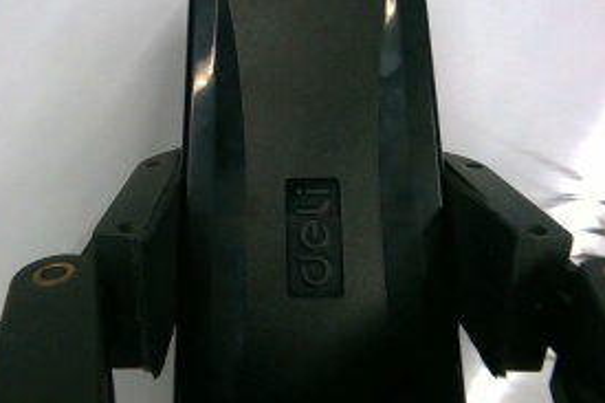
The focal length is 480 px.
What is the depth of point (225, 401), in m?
0.07
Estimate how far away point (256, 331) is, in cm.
7.2
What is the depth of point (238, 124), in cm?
8.2
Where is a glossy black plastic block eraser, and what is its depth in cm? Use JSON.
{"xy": [315, 320], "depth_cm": 7.2}
